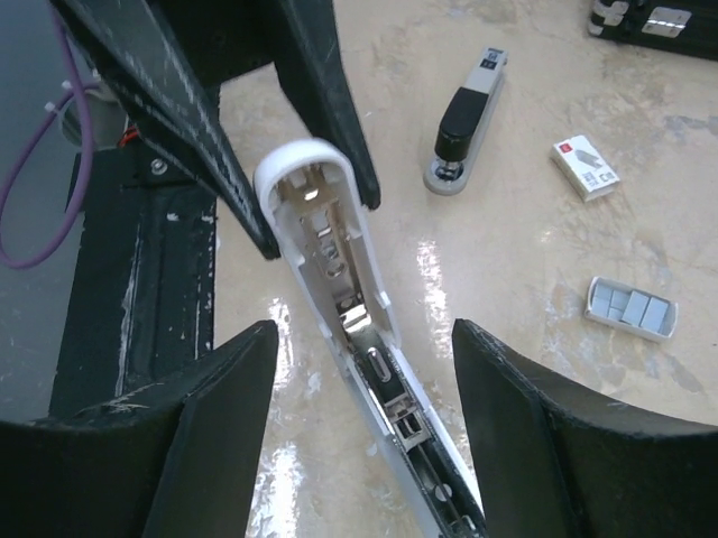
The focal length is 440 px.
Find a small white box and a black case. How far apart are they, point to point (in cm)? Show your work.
Small white box: at (577, 157), depth ≈ 36.4 cm
Black case: at (681, 27), depth ≈ 40.7 cm
Offset across the image ≈ 17.9 cm
Depth offset = 40.7 - 36.4 = 4.3 cm
Distance = √(offset across the image² + depth offset²) = √(17.9² + 4.3²) = 18.4 cm
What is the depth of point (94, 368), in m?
0.313
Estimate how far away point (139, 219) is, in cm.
36.8
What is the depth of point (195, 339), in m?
0.325
